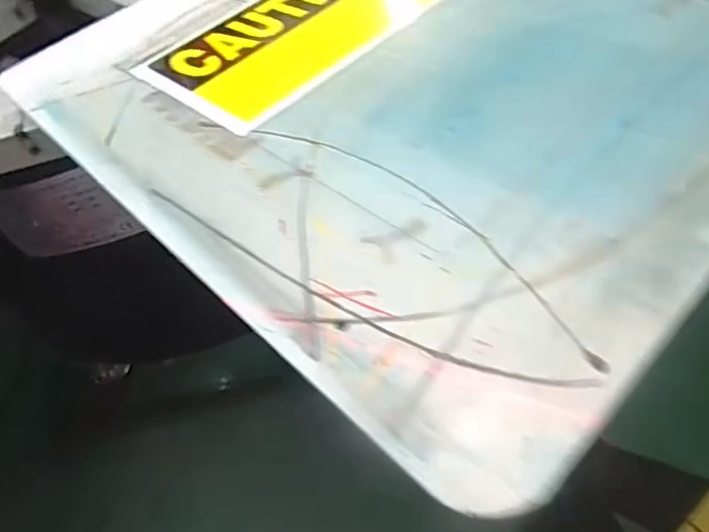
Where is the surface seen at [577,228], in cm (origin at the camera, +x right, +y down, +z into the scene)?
(14.6, -2.5, 35.0)

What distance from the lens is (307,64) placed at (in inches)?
22.92

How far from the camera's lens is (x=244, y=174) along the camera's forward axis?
47.4 centimetres

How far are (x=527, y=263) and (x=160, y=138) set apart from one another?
38.9 centimetres

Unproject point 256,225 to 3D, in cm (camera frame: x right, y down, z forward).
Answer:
(-7.6, -3.1, 42.7)

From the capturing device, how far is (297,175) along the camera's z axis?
1.483ft

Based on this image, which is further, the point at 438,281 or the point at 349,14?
the point at 349,14

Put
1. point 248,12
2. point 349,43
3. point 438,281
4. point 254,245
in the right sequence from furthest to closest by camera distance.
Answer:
point 248,12 > point 349,43 > point 254,245 > point 438,281

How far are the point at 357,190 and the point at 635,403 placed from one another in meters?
1.092

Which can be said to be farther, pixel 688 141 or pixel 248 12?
pixel 248 12

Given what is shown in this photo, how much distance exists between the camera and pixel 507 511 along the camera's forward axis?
255 millimetres

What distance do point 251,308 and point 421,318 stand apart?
0.387 feet

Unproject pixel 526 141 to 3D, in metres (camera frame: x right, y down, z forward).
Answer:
(0.133, -0.096, 0.413)

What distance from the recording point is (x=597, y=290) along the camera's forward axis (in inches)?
12.45

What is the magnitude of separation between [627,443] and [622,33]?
1031 mm

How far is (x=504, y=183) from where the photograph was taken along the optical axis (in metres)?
0.392

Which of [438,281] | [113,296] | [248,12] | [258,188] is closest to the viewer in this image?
[438,281]

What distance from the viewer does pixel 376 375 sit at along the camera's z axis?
31.7 centimetres

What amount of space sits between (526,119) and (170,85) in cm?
40.0

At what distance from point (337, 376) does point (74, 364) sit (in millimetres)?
1327

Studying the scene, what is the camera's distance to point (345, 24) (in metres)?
0.618

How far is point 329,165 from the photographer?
453 mm
